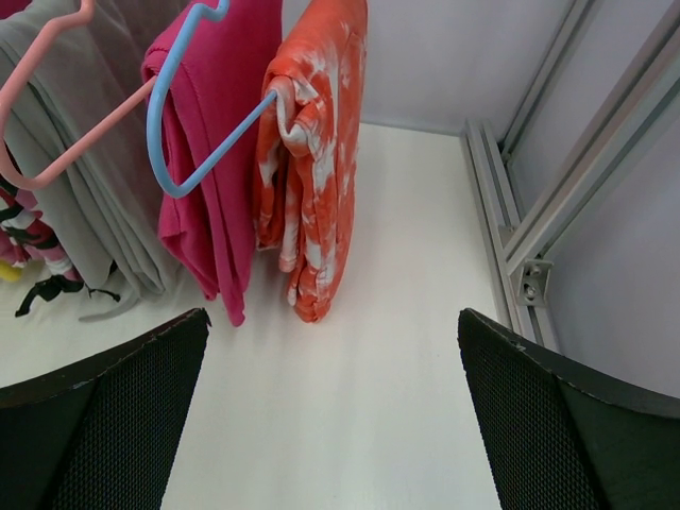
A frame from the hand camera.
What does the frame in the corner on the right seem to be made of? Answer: It seems to be made of metal, probably aluminium.
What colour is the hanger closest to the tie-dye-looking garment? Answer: Light blue
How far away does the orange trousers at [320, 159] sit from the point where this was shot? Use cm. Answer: ~27.7 cm
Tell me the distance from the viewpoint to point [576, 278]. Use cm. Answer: ~46.8 cm
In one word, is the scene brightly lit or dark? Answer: Bright
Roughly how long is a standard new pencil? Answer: A standard new pencil is about 19 centimetres long.
